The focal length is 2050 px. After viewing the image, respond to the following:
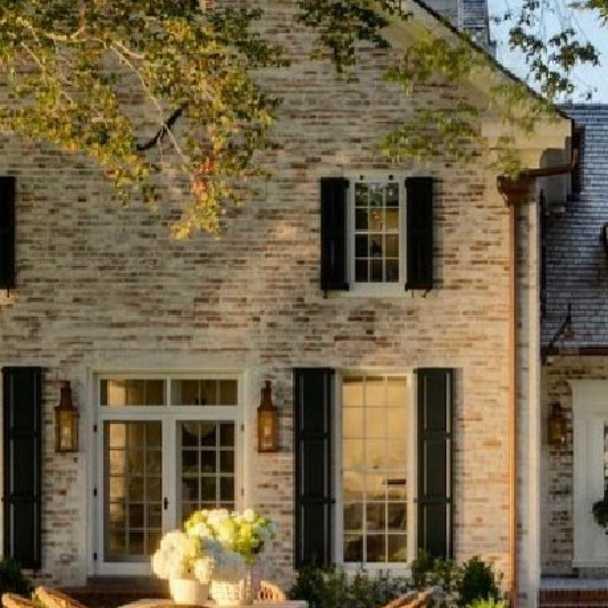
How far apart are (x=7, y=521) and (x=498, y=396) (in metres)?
5.70

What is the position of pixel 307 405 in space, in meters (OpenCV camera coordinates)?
(0.05, 1.14, 22.85)

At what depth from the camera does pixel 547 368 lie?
26789mm

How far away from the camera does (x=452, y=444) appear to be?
74.2 feet

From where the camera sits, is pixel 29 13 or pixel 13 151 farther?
pixel 13 151

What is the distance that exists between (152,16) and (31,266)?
279 inches

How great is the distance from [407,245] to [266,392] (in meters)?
2.27

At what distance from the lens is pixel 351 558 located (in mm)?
22944

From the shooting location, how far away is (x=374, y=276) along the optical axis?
2314 centimetres

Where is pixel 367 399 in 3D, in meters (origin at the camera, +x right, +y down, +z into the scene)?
(0.72, 1.08, 23.11)

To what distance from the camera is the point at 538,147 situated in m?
22.1

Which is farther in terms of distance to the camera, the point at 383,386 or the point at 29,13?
the point at 383,386

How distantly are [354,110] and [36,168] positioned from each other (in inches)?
143

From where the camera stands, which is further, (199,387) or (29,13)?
(199,387)

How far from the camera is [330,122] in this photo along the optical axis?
22997 mm

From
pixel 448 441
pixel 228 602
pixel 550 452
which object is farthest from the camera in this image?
pixel 550 452

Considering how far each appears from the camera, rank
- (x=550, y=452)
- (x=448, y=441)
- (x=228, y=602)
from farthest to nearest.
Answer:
(x=550, y=452) → (x=448, y=441) → (x=228, y=602)

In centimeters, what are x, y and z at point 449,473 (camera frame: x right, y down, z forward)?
(161, 188, 2260)

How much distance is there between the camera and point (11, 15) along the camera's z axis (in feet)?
53.6

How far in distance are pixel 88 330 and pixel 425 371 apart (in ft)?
12.6

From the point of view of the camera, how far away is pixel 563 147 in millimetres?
22566

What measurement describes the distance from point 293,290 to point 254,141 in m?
6.19

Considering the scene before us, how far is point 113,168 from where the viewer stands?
59.3ft
